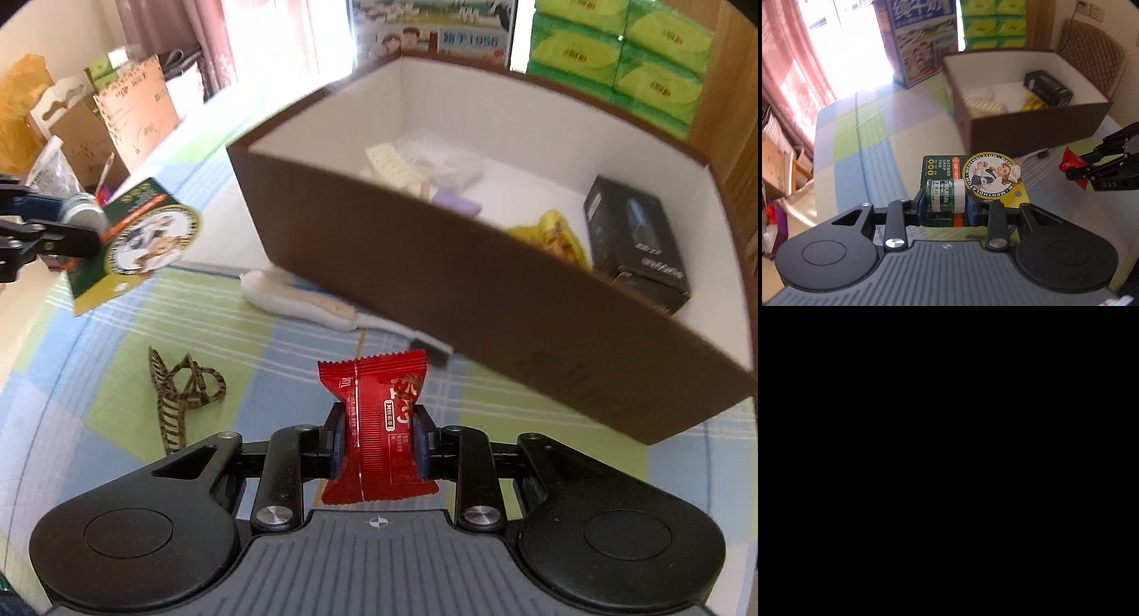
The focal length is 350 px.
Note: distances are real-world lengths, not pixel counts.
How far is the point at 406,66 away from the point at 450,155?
117 millimetres

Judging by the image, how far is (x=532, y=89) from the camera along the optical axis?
0.26 meters

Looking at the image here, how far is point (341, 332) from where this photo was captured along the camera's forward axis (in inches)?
10.23

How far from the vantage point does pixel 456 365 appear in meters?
0.24

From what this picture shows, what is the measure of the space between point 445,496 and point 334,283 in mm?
165

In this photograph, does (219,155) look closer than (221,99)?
Yes

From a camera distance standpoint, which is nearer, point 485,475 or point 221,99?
point 485,475

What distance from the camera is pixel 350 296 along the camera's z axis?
0.860 feet

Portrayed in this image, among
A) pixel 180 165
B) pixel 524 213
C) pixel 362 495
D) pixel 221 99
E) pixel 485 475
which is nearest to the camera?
pixel 485 475

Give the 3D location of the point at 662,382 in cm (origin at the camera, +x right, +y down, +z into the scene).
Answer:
(15.1, 2.9, 14.2)

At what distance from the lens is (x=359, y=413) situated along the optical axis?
0.14 m

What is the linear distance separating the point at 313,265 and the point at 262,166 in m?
0.09

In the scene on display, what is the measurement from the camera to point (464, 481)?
0.07 metres

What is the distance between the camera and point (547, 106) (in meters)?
0.27

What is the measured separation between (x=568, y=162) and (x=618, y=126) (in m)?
0.08

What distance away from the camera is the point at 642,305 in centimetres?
11.9

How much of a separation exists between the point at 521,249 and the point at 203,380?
8.99 inches

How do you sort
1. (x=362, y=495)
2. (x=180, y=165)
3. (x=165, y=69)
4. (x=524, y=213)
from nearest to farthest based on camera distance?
1. (x=362, y=495)
2. (x=524, y=213)
3. (x=180, y=165)
4. (x=165, y=69)

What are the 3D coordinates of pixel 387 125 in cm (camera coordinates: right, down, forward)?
(1.0, -22.5, 34.8)

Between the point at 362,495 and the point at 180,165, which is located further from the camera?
the point at 180,165

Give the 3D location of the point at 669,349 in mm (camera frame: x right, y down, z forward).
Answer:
(137, 10, 125)

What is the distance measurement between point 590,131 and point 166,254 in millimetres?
369

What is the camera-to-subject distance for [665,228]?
23.9cm
